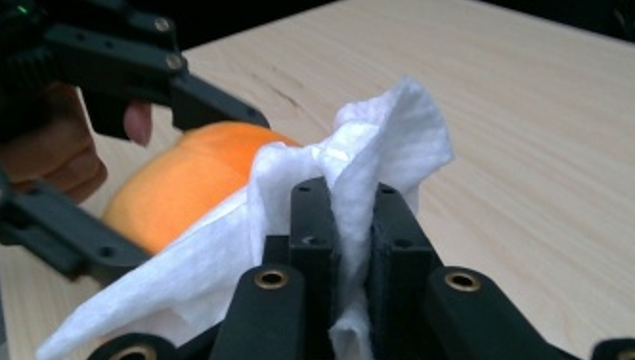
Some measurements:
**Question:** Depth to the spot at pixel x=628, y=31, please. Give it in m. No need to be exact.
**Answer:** 1.52 m

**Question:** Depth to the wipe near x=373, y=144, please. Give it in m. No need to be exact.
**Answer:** 0.09 m

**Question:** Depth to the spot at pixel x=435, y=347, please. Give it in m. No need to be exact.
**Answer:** 0.07 m

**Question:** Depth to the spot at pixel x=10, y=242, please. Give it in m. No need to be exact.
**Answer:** 0.11 m

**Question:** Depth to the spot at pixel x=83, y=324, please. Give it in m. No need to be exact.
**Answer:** 0.09 m

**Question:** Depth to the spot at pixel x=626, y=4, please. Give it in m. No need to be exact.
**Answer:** 1.49 m

